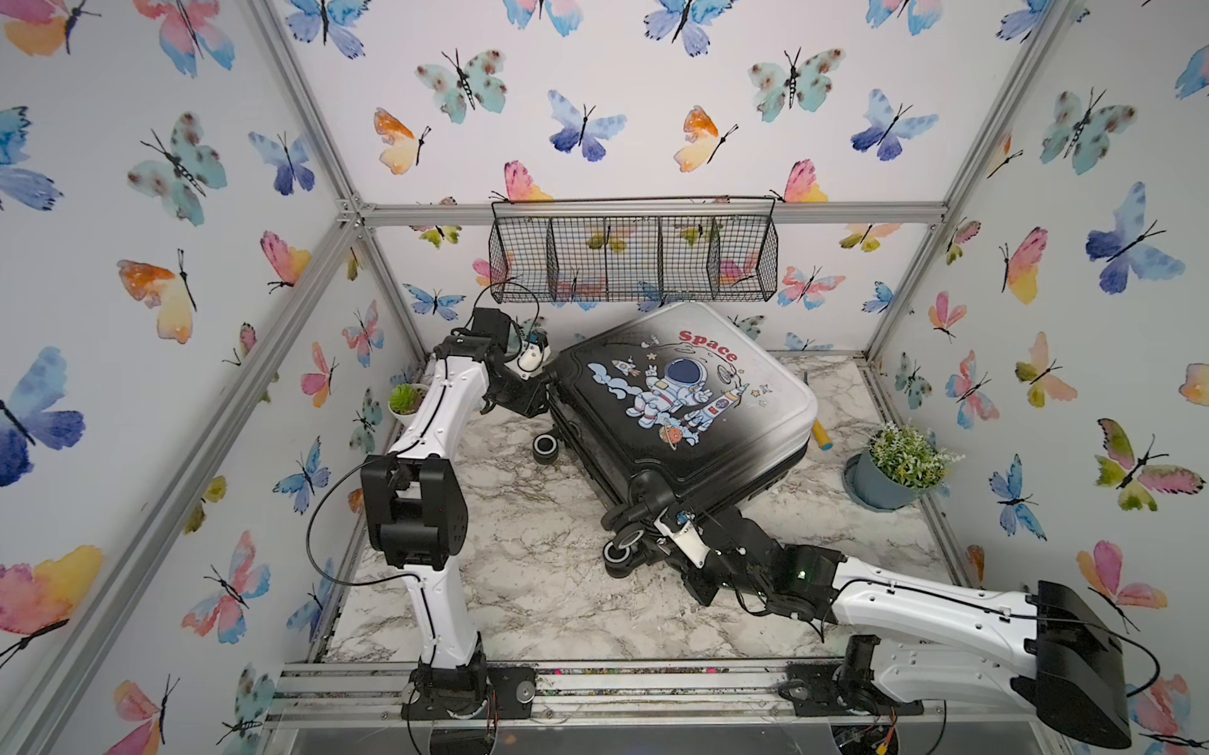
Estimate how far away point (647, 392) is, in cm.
85.2
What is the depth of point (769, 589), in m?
0.58
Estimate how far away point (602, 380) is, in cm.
86.4
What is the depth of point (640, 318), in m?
0.98
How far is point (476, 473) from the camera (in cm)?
101.5
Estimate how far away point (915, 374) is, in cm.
110.6
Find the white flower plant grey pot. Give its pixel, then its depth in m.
(902, 462), 0.846 m
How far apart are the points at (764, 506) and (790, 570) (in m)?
0.39
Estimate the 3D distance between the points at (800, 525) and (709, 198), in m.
0.68
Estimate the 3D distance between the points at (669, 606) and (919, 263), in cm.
88.8
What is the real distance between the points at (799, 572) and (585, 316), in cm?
78.9
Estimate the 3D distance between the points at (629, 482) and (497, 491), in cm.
36.4
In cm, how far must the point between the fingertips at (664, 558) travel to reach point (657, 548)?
2.2
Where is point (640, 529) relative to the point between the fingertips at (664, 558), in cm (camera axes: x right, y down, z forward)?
-4.1, -6.2, -5.5
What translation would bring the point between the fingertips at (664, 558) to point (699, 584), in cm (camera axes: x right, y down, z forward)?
4.1, 0.5, -9.7
